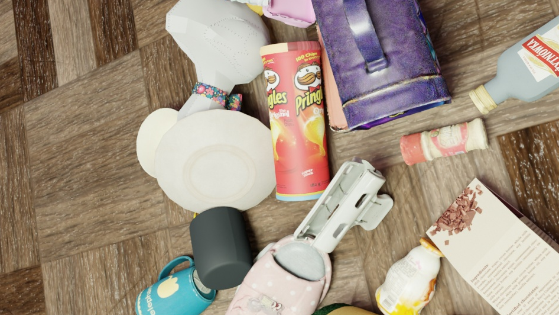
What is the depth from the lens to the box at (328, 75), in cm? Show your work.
Edge pixels: (316, 24), (348, 131)
True size parallel to the image plane ≈ 16.3 cm
Size in pixels = √((348 - 316)² + (131 - 24)²) = 112 px
Focal length ≈ 540 px
Distance = focal length · true size / size in pixels = 540 · 16.3 / 112 = 78.6 cm
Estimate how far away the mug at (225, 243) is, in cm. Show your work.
Edge pixels: (220, 207), (220, 290)
True size parallel to the image plane ≈ 12.5 cm
Size in pixels = 290 - 207 = 83 px
Distance = focal length · true size / size in pixels = 540 · 12.5 / 83 = 81.3 cm
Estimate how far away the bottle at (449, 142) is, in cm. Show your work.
Edge pixels: (400, 151), (486, 131)
True size parallel to the image plane ≈ 11.4 cm
Size in pixels = √((486 - 400)² + (151 - 131)²) = 88 px
Distance = focal length · true size / size in pixels = 540 · 11.4 / 88 = 70.0 cm
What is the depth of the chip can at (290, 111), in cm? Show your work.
Edge pixels: (289, 42), (304, 200)
True size parallel to the image plane ≈ 22.4 cm
Size in pixels = √((304 - 289)² + (200 - 42)²) = 159 px
Distance = focal length · true size / size in pixels = 540 · 22.4 / 159 = 76.1 cm
